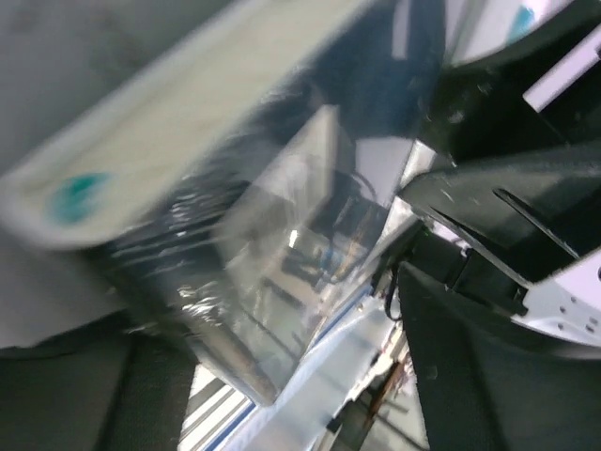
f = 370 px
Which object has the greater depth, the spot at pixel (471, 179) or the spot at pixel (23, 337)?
The spot at pixel (471, 179).
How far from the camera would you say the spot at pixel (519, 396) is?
6.3 cm or so.
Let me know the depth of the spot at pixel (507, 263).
The depth is 16.8 cm.
